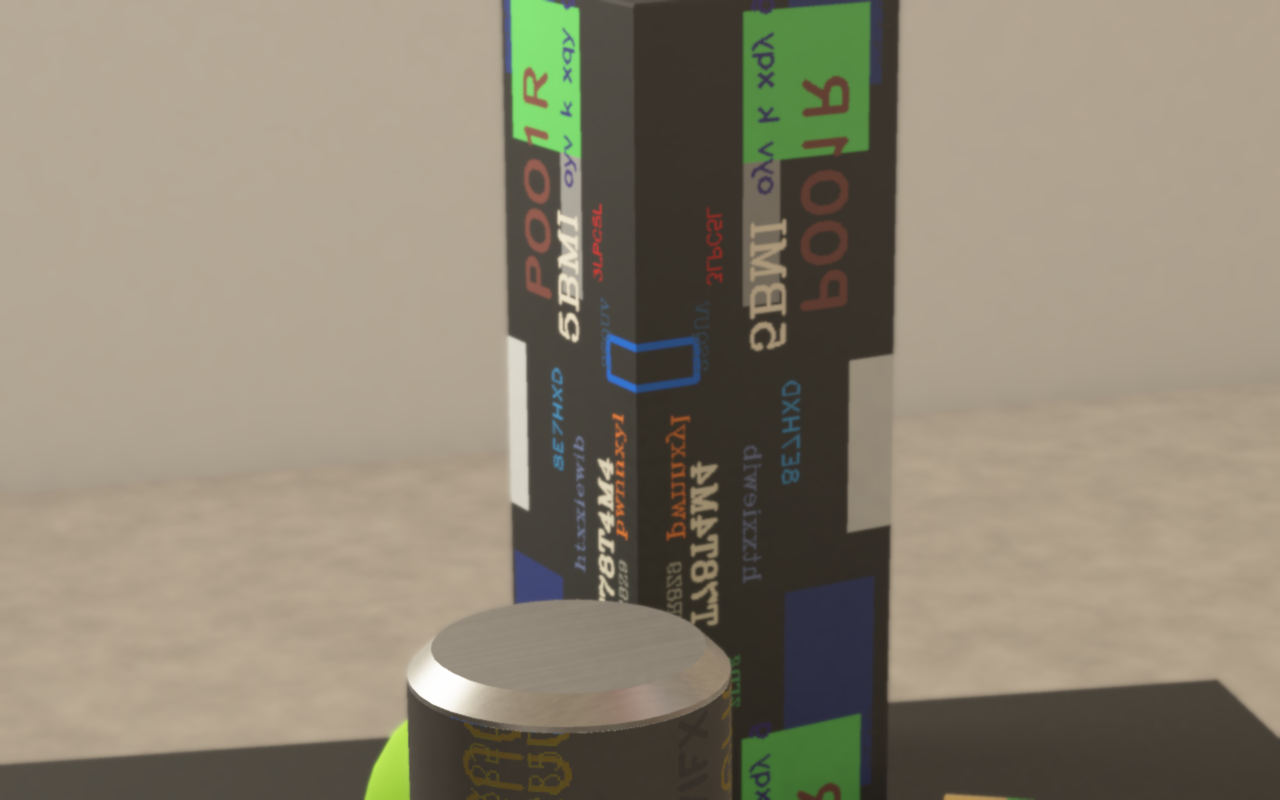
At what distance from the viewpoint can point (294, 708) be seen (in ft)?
8.712

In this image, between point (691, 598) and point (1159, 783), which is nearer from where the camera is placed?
point (691, 598)

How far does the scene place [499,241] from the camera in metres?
3.436

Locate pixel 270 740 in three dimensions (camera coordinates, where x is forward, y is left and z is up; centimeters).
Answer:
(257.8, 33.5, -30.9)

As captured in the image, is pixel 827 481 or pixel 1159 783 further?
pixel 1159 783

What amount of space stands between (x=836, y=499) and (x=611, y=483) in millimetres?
59

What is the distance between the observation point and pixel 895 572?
119.35 inches

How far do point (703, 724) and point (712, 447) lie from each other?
23.2 centimetres

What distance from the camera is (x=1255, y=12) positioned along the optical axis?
365.5 centimetres

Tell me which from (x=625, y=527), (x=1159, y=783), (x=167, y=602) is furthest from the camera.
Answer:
(x=167, y=602)

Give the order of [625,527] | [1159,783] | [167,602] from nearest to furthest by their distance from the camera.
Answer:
1. [625,527]
2. [1159,783]
3. [167,602]

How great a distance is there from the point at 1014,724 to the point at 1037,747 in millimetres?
18

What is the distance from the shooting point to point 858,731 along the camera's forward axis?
28.39 inches

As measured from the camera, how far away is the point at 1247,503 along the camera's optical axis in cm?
326.5

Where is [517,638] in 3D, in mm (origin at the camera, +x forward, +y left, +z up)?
(467, 20, -39)

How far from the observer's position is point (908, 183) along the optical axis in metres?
3.573

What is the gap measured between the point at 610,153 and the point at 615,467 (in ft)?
0.249

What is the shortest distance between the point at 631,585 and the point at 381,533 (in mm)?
2515

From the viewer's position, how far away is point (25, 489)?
10.965 ft

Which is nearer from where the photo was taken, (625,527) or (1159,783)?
(625,527)

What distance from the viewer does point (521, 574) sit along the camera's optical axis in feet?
2.407

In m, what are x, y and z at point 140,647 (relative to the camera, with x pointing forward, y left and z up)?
(2.820, 0.496, -0.246)

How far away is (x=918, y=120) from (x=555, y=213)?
114.40 inches
